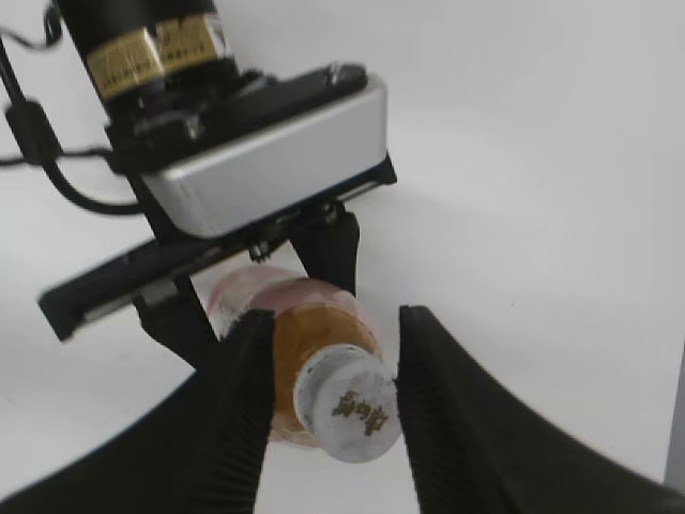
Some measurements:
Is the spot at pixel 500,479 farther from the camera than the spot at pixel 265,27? No.
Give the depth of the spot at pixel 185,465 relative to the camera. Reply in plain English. I'd say 2.5in.
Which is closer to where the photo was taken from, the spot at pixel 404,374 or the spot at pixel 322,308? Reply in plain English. The closer one is the spot at pixel 404,374.
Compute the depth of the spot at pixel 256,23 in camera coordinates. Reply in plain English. About 14.3in.
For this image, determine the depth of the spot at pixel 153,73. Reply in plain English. Its depth is about 7.3in.
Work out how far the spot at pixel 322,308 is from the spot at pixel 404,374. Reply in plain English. Straight line: 3.1in.
